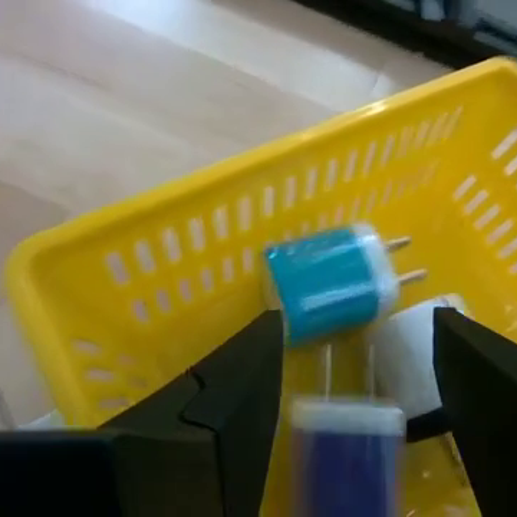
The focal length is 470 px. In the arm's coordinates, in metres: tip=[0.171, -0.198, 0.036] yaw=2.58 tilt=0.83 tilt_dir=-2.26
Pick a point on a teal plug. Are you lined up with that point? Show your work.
Teal plug: at (326, 289)
Where the gripper would land if lowered vertically: (333, 378)
Offset right in the image ≈ -0.008 m
Offset up in the image ≈ 0.018 m
Image right, in the arm's axes = (cos(yaw), sin(yaw)) = (cos(2.58), sin(2.58)) = (-0.846, 0.533)
Image up, in the arm's axes = (-sin(yaw), cos(yaw)) = (-0.533, -0.846)
Move = offset right × image right + offset up × image up = -0.008 × (-0.846, 0.533) + 0.018 × (-0.533, -0.846) = (-0.003, -0.019) m
Target = tip + move = (0.171, -0.198) + (-0.003, -0.019) = (0.168, -0.217) m
Distance to move = √((-0.003)² + (-0.019)²) = 0.019 m
Lined up (within 0.02 m)? 0.019 < 0.02, so yes
